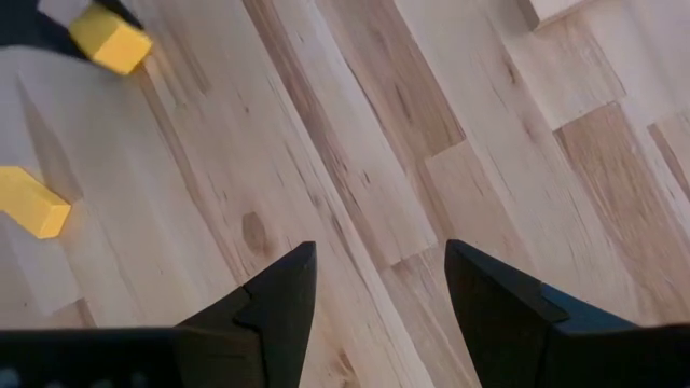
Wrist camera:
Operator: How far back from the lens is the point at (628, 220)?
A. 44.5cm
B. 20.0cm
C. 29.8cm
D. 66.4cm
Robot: B. 20.0cm
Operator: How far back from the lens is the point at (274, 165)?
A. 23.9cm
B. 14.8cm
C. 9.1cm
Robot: A. 23.9cm
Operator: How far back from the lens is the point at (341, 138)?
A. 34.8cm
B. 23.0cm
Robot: B. 23.0cm
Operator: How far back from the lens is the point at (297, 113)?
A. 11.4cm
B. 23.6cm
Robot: B. 23.6cm
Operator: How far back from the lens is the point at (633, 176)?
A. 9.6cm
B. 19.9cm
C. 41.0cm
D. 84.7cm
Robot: B. 19.9cm
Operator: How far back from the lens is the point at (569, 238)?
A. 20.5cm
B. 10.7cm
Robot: A. 20.5cm
